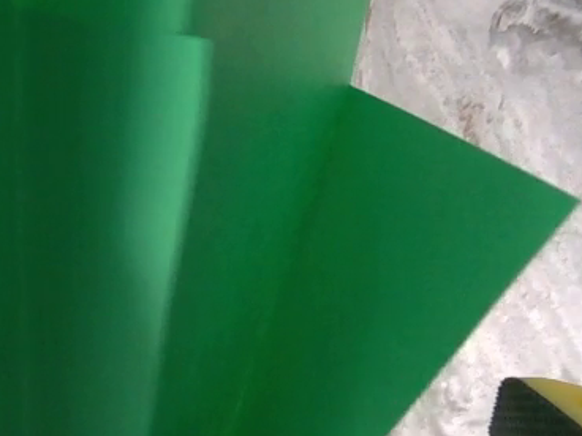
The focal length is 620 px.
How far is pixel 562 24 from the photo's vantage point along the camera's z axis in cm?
33.9

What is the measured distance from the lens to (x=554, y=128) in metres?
0.32

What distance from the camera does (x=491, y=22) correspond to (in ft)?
1.29

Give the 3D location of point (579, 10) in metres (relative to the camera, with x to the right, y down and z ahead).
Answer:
(0.150, -0.109, 0.330)

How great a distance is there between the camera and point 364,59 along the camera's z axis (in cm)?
53.7

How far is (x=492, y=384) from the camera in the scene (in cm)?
31.4

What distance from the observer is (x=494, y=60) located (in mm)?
382

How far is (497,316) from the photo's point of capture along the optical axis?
0.32 m

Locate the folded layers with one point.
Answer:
(163, 193)

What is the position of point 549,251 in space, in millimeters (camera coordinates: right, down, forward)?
(121, 16, 306)

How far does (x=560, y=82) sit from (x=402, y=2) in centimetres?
21.1

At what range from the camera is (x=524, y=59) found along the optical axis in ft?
1.18
